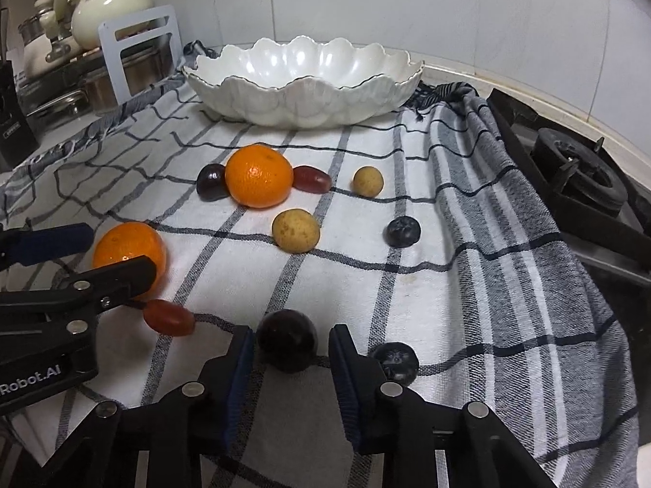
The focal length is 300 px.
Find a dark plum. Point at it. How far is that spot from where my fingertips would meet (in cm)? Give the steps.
Where the fingertips would meet: pixel (293, 334), depth ≈ 12.9 cm
Dark plum: pixel (286, 340), depth ≈ 11.8 cm
Forward = object depth − fingertip depth = 11.8 − 12.9 = -1.1 cm
Right of the fingertips ≈ -0.3 cm
Down from the fingertips ≈ -0.1 cm
Distance = √(forward² + right² + down²) = √((-1.1)² + (-0.3)² + (-0.1)²) = 1.1 cm
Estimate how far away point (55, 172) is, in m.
0.247
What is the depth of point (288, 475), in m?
0.096
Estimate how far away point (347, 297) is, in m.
0.154
